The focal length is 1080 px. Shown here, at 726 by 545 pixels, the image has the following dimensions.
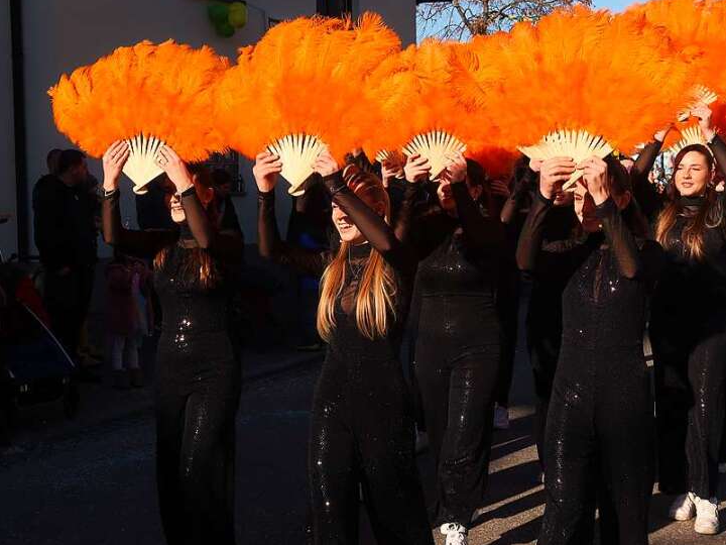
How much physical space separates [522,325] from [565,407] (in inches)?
373

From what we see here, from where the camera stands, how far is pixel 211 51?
4249 mm

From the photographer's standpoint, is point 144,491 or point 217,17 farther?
point 217,17

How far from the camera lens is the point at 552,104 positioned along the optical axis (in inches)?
147

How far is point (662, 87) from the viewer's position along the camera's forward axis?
3.61 meters

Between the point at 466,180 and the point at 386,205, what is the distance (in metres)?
0.51

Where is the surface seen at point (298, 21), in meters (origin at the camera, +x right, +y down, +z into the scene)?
(-0.23, -0.89, 3.86)

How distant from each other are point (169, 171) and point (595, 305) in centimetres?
166

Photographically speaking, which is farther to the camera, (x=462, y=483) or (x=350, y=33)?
(x=462, y=483)

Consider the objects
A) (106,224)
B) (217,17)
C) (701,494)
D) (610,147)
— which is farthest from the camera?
(217,17)

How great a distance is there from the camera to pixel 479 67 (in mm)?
4045

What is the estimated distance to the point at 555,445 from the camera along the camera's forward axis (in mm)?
3923

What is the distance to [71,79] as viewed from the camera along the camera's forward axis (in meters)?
4.41

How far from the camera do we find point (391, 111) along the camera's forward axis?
376 cm

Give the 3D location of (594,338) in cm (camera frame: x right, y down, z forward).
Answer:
(85, 24, 395)

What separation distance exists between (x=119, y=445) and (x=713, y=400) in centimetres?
388

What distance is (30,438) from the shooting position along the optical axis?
7371 mm

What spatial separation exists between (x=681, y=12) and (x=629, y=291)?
1.90 m

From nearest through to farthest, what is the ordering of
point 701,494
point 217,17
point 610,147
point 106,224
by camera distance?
point 610,147
point 106,224
point 701,494
point 217,17

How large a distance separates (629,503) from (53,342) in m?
4.95

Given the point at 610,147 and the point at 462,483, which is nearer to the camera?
the point at 610,147

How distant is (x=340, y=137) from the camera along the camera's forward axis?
12.4ft

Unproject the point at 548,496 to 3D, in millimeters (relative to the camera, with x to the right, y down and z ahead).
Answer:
(668, 807, 3890)
